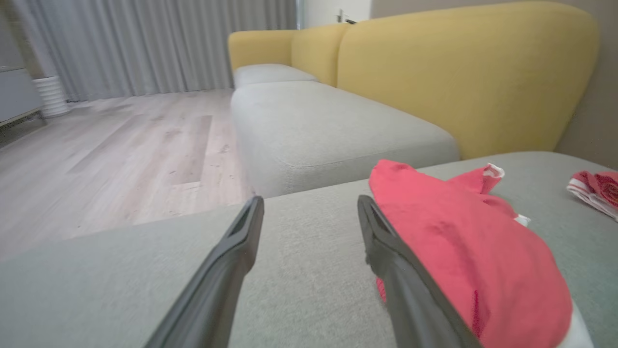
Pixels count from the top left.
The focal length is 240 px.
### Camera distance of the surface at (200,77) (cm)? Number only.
308.2

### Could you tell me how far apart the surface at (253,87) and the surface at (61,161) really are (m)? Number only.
1.220

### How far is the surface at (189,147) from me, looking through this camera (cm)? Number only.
145.6

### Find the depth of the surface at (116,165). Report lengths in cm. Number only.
126.7

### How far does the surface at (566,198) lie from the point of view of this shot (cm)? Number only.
32.1

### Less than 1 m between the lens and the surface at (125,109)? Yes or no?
no

